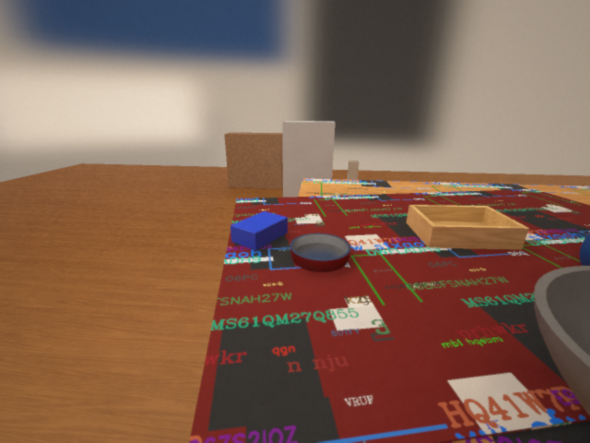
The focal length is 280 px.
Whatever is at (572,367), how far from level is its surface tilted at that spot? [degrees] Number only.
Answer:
69
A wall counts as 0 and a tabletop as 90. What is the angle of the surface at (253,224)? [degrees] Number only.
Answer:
90
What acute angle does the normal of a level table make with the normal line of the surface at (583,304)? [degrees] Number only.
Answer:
59
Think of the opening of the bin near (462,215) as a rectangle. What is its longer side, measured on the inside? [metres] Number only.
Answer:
0.09
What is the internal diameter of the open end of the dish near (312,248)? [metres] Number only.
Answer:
0.05
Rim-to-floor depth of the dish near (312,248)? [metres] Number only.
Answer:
0.01
